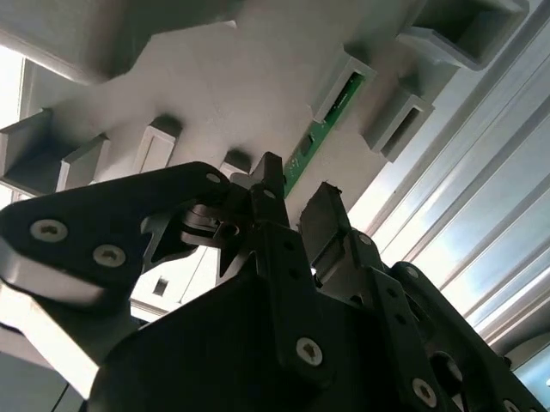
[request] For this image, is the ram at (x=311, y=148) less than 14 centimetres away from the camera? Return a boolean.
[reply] False
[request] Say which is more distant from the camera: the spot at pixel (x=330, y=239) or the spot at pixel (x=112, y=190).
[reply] The spot at pixel (x=330, y=239)
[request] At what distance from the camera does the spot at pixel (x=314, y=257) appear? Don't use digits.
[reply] Thirteen centimetres
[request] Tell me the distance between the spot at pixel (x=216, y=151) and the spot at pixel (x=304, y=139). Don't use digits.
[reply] Five centimetres
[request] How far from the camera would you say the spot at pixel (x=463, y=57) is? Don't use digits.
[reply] Fourteen centimetres
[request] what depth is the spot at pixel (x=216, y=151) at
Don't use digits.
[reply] Twenty-one centimetres
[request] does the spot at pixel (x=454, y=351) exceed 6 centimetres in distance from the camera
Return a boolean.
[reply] True
